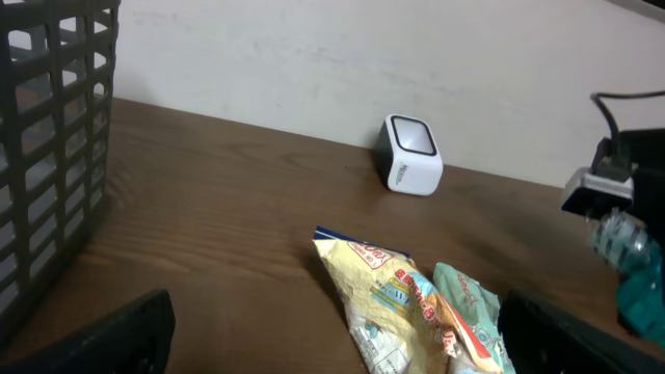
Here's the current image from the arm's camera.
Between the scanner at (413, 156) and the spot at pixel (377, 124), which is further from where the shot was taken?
the spot at pixel (377, 124)

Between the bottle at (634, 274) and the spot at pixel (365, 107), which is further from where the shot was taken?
the spot at pixel (365, 107)

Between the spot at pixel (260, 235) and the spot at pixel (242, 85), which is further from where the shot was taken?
the spot at pixel (242, 85)

